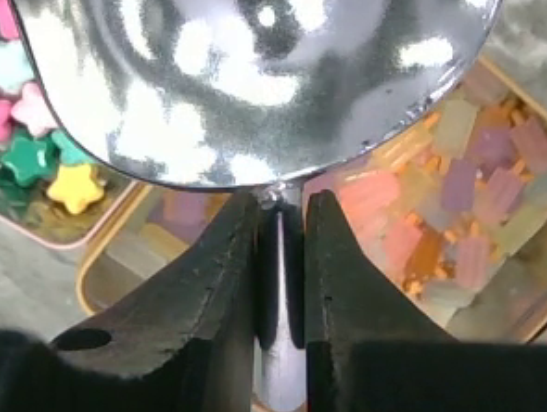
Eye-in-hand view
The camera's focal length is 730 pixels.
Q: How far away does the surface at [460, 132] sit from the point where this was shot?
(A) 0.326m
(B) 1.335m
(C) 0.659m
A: (A)
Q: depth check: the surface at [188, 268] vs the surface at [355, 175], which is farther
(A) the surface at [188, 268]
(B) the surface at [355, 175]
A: (B)
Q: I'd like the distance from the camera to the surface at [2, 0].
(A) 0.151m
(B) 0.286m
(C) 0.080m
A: (B)
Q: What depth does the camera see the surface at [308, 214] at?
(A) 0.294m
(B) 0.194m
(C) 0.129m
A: (C)
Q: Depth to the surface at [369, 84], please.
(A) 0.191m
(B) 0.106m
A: (B)
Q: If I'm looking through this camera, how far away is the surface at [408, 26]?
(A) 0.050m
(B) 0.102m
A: (B)
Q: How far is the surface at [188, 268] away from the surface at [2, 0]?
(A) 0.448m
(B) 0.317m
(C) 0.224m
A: (C)
